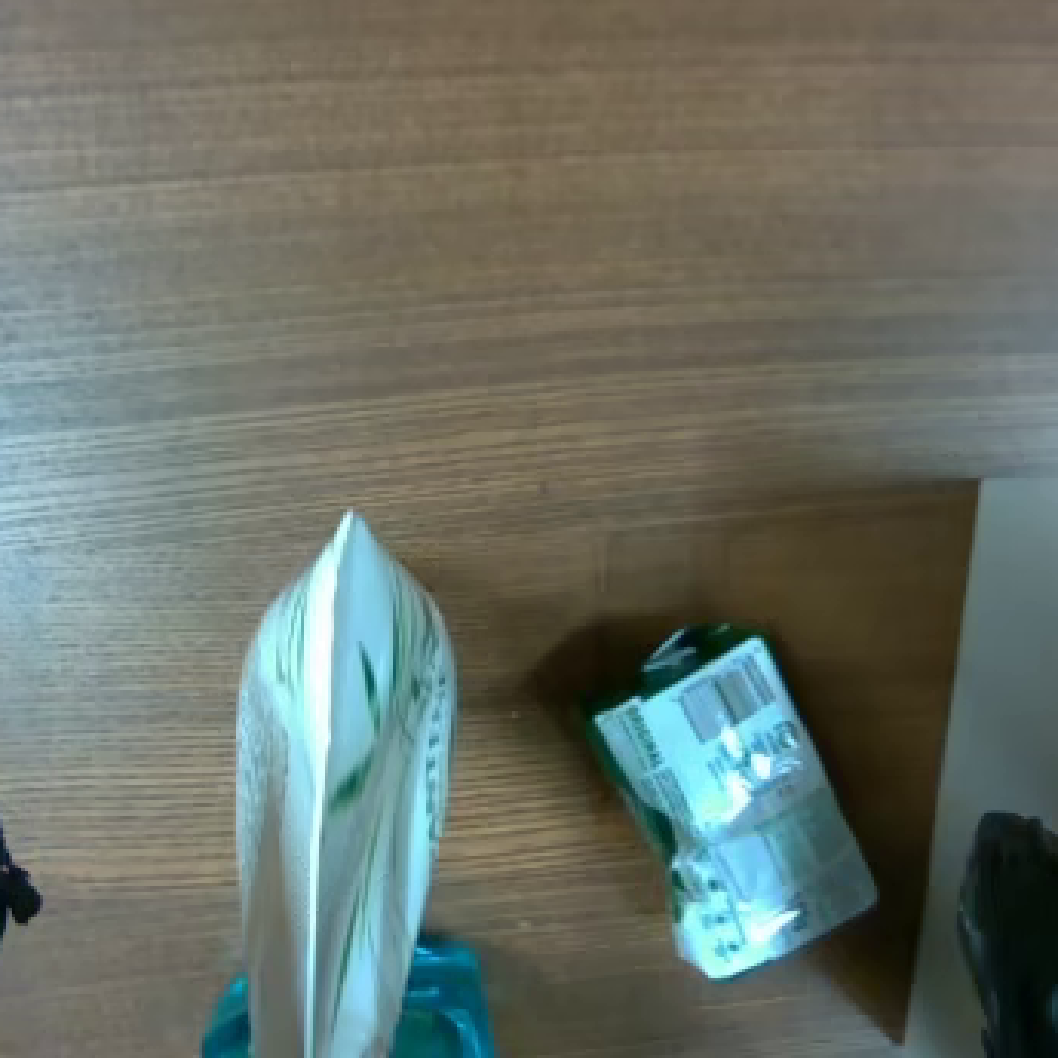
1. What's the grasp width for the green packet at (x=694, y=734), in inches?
2.0 in
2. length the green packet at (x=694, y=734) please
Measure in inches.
3.6 in
